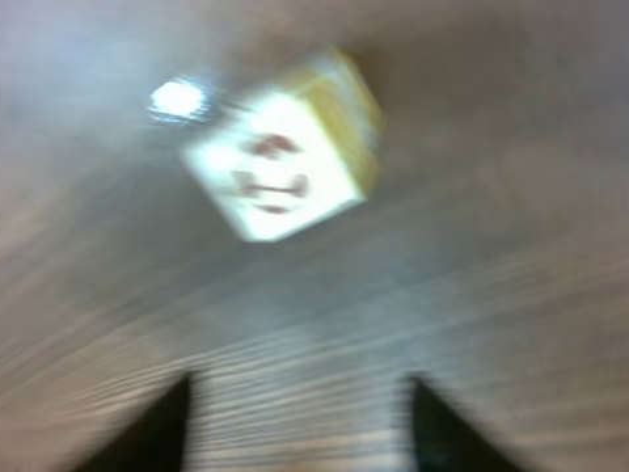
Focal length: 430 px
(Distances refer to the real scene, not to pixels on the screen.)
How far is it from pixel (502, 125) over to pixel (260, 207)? 11.4 cm
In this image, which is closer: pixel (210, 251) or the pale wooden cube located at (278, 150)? the pale wooden cube located at (278, 150)
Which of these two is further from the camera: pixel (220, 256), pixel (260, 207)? pixel (220, 256)
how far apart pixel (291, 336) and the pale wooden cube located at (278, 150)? 17.5 cm
